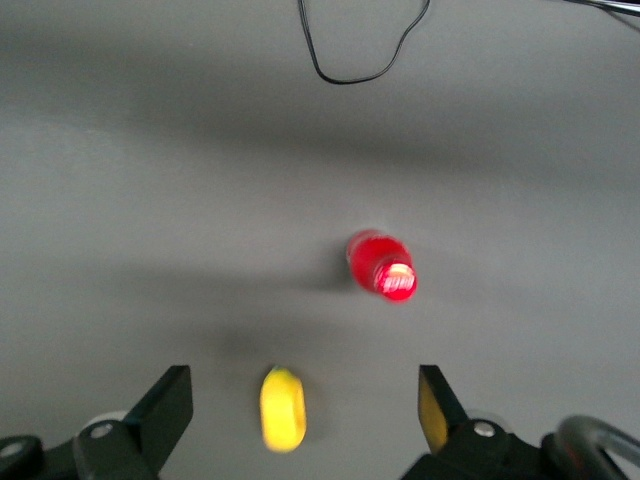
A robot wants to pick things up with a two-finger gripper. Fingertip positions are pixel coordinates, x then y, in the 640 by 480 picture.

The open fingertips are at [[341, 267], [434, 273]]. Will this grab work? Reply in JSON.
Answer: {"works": true}

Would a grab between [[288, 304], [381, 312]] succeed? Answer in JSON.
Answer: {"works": false, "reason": "misses"}

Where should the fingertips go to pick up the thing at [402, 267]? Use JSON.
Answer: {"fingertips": [[357, 294], [411, 238]]}

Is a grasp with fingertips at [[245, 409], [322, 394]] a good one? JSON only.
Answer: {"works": true}

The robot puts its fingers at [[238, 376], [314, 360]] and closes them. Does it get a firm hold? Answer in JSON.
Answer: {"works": false, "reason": "slips"}

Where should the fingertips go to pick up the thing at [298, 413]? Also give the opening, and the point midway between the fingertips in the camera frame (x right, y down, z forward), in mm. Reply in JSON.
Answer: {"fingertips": [[255, 408], [313, 402]], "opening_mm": 64, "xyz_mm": [-44, 182, 424]}

